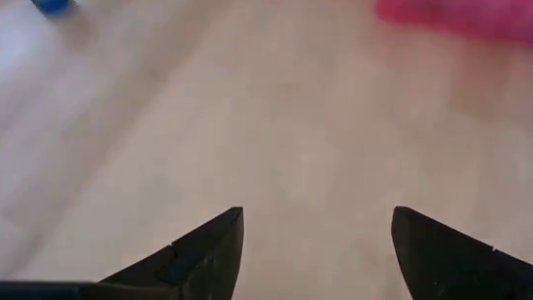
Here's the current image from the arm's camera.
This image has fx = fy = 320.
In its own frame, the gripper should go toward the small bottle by 0.24m to the left and 0.10m up.
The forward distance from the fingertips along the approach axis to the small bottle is 0.25m.
